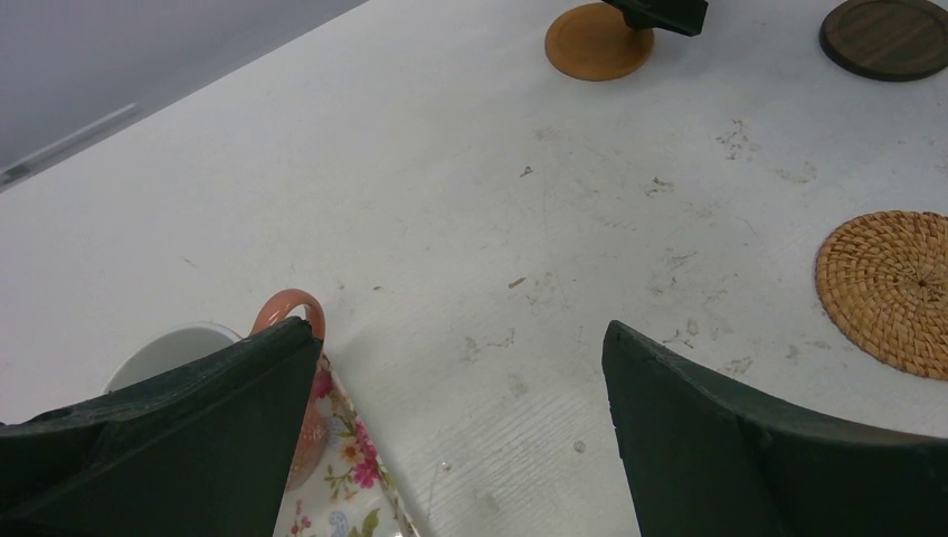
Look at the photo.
- Scanning this image right to left, as in Arabic, would you reach the salmon-pink cup handle near (x=287, y=299) after or before the centre?
[A] before [B] after
- [B] after
- If this image were displayed normally, would the part of the dark brown coaster near (x=883, y=36) show up on the left or right half?
[A] right [B] left
- [A] right
